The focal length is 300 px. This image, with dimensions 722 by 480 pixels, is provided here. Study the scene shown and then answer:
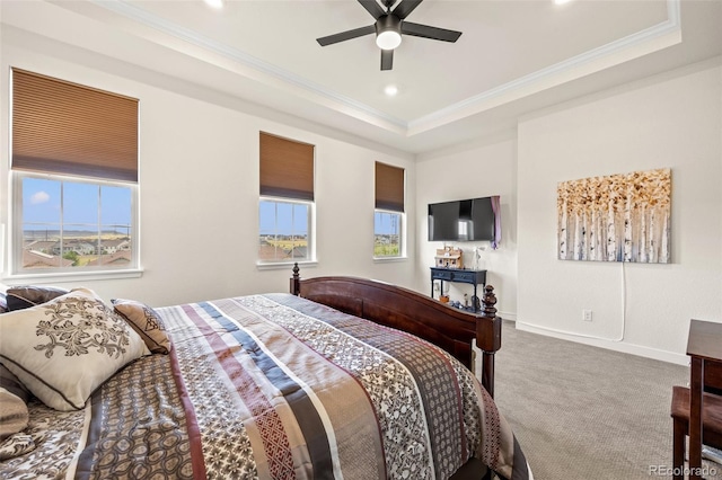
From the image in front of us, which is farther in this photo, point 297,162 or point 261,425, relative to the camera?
point 297,162

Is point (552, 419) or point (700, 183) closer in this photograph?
point (552, 419)

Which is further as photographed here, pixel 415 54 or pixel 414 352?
pixel 415 54

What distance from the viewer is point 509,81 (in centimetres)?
350

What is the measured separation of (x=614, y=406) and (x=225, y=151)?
423 centimetres

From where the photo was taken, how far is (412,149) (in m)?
5.43

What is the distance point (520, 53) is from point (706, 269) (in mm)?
2737

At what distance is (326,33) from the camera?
2.70 metres

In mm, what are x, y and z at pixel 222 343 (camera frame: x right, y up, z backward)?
(-669, -500, -1438)

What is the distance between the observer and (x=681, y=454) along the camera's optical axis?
4.25 feet

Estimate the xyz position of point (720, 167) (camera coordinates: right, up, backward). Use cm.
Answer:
(333, 67, -275)

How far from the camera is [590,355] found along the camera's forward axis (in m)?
3.13

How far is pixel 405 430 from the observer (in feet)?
3.41

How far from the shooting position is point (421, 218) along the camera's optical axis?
18.6 ft

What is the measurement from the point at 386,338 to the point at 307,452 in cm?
67

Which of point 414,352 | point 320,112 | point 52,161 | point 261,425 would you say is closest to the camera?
point 261,425

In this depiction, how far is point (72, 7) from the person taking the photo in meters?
2.18

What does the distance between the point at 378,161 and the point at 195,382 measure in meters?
4.52

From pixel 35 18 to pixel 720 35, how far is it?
5493mm

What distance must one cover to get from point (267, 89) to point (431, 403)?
342cm

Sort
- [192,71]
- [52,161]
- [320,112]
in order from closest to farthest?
[52,161] < [192,71] < [320,112]

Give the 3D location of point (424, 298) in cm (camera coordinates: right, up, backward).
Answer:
(36, -33, -169)

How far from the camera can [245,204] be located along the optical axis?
355cm
